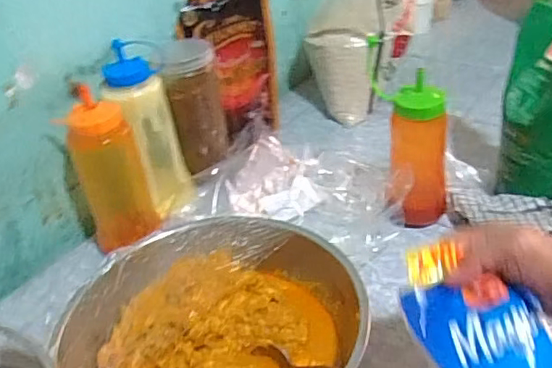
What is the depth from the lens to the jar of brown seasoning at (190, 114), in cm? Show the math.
Edges: (183, 38), (205, 169)
Physical size across the line of sight ≈ 19.8 cm
Size in the image = √((205 - 183)² + (169 - 38)²) = 133 px
Focal length ≈ 560 px
Depth = focal length × physical size / size in the image = 560 × 19.8 / 133 = 83.4 cm
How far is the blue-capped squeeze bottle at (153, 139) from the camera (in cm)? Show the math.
Edges: (119, 38), (166, 219)
Physical size across the line of sight ≈ 25.6 cm
Size in the image = √((166 - 119)² + (219 - 38)²) = 187 px
Depth = focal length × physical size / size in the image = 560 × 25.6 / 187 = 76.7 cm
